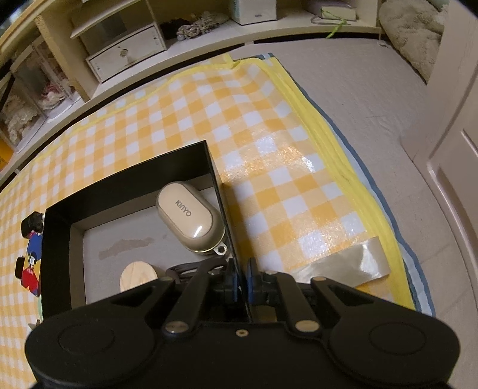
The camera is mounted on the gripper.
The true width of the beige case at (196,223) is 3.8 cm.
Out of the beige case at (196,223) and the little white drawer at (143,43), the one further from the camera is the little white drawer.
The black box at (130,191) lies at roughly 19.4 cm from the camera.
